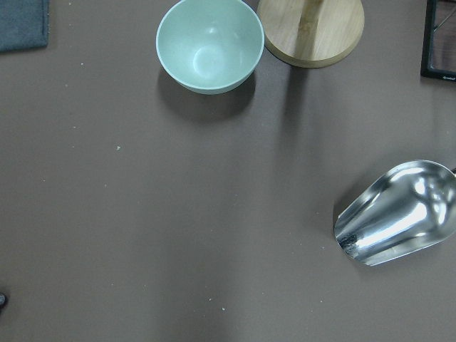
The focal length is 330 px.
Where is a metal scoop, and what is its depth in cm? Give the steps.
Location: (404, 214)
Opposite edges: (384, 174), (413, 251)
Size in pixels = sqrt((413 - 384)^2 + (251 - 174)^2) = 82 px
Actual size: about 9.4 cm
Distance = focal length * actual size / size in pixels = 330 * 9.4 / 82 = 37.8 cm
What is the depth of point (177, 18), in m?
0.43
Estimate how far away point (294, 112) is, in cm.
44.6
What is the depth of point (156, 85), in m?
0.46
